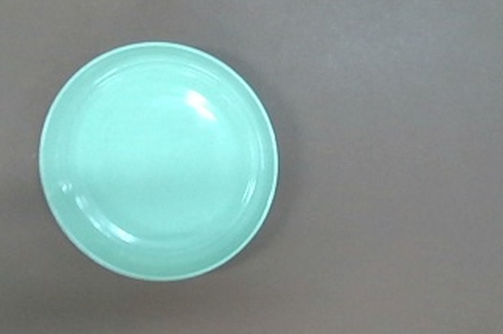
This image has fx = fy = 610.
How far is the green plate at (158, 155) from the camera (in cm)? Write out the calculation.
Physical size ≈ 19.8 cm
Edges: (158, 42), (158, 280)
Size in pixels = 280 - 42 = 238 px
Depth = focal length * physical size / size in pixels = 610 * 19.8 / 238 = 50.7 cm
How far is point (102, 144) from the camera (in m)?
0.520
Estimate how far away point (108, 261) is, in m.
0.525
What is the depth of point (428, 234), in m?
0.536
